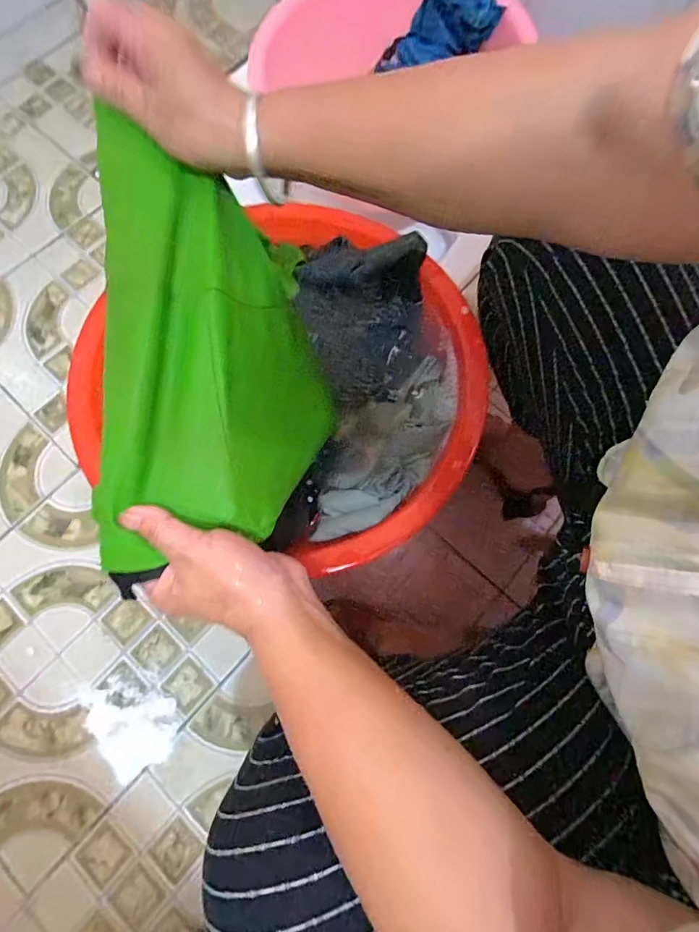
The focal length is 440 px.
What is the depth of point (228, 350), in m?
0.25
